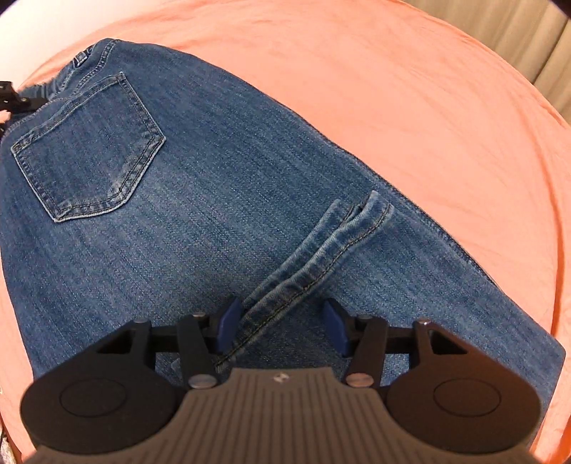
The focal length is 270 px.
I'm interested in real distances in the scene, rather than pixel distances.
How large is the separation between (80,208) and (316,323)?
15.6 centimetres

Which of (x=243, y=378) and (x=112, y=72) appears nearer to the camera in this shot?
(x=243, y=378)

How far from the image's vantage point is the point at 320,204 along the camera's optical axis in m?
0.137

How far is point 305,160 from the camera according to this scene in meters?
0.142

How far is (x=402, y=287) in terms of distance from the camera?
0.422 ft

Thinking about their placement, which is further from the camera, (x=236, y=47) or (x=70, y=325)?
(x=236, y=47)

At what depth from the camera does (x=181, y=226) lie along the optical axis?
0.427ft

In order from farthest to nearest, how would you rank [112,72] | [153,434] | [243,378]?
[112,72] → [243,378] → [153,434]

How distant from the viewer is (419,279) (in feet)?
0.425

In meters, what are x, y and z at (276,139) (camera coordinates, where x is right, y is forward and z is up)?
(-0.008, 0.144, 0.060)

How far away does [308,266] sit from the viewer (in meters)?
0.128

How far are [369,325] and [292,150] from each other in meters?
0.102

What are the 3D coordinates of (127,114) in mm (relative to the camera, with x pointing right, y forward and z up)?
(-114, 145, 91)

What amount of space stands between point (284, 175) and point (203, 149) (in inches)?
1.97

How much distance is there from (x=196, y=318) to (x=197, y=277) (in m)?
0.038

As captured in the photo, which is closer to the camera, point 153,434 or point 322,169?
point 153,434

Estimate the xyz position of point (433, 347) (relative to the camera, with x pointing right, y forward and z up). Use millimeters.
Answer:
(49, 76, -36)

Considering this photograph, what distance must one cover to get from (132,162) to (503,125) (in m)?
0.354

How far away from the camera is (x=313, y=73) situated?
0.184 metres

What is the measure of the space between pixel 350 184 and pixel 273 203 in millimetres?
44

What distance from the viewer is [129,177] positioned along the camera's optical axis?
0.440ft

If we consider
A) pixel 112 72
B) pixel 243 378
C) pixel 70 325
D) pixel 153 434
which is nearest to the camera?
pixel 153 434

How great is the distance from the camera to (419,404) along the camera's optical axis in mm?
46
